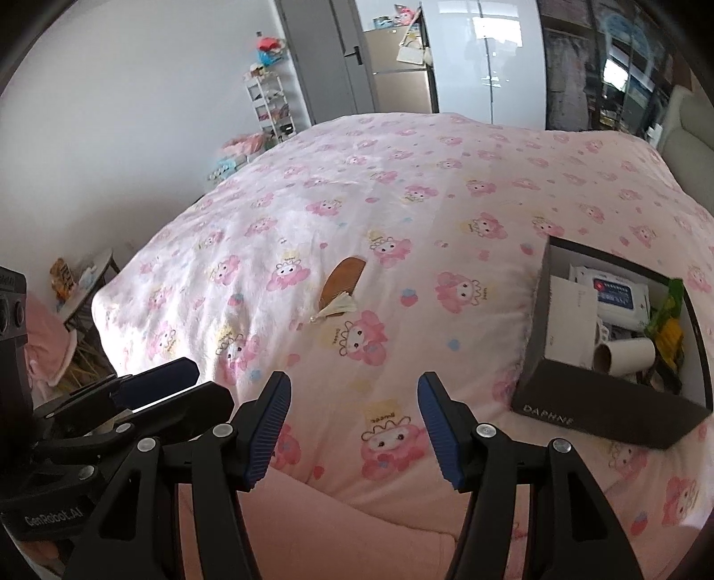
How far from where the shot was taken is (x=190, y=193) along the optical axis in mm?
1858

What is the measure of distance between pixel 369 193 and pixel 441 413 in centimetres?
63.7

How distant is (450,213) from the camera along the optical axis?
1.754ft

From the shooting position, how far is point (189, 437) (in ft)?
0.275

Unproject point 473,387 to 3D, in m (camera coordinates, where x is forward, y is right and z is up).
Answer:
(0.303, 0.147, -0.101)

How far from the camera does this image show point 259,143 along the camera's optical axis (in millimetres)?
1906

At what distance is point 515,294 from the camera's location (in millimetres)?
382

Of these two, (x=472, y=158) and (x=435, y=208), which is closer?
(x=435, y=208)

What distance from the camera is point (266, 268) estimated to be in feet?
1.677

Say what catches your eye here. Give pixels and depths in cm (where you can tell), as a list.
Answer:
- shelf (272, 106): 198.0 cm
- wooden comb (341, 280): 45.6 cm
- paper tube (625, 355)
- black box (593, 415)
- bedspread (401, 188): 64.0 cm

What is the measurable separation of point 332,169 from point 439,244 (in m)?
0.504

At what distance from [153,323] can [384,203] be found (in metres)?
0.584

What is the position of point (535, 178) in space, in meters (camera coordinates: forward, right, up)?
(0.600, 0.523, 0.364)

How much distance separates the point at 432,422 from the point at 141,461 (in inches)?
4.01

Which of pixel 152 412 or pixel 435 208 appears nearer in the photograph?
pixel 152 412

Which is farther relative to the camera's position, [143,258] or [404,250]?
[143,258]

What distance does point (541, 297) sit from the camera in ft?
0.968

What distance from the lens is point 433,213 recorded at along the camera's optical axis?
54.6 centimetres
